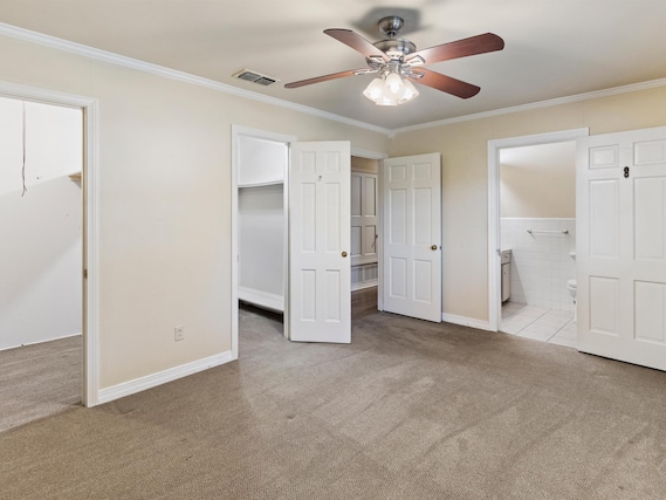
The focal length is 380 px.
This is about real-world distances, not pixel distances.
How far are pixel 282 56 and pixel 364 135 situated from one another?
2150 mm

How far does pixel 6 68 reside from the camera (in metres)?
2.35

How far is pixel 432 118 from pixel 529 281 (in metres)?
2.80

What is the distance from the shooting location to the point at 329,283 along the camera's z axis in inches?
155

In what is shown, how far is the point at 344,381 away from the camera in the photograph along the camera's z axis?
2977 millimetres

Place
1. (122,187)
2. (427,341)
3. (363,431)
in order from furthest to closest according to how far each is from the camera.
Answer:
(427,341) > (122,187) > (363,431)

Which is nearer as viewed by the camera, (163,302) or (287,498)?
(287,498)

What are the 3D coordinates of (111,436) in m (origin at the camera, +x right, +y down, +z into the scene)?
(-1.32, 1.11, 2.31)

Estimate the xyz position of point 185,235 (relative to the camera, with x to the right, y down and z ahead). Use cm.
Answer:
(-121, -12, 315)

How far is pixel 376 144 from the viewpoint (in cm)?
489

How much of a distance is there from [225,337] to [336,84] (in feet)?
7.99

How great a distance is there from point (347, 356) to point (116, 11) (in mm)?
3008

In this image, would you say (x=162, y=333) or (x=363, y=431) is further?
(x=162, y=333)

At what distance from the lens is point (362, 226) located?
22.4ft

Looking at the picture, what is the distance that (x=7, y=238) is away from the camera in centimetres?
382

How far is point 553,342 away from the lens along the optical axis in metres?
3.80

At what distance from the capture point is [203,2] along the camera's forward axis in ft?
6.78

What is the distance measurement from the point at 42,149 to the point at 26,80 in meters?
1.93

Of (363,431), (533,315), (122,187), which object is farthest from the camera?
(533,315)

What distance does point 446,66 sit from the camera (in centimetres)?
283

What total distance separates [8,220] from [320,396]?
11.6ft

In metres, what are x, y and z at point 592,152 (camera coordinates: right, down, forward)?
(2.36, -0.88, 3.32)

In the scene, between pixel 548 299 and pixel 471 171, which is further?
pixel 548 299
